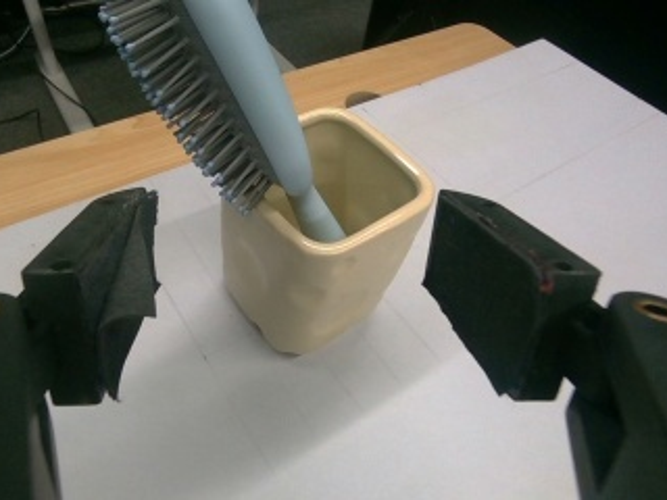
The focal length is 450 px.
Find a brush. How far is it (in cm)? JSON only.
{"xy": [190, 42], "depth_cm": 12.9}
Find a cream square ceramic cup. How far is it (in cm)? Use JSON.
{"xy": [307, 286], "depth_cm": 20.1}
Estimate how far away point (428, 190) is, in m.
0.208
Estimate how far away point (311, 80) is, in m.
0.480
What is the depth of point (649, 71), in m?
0.605
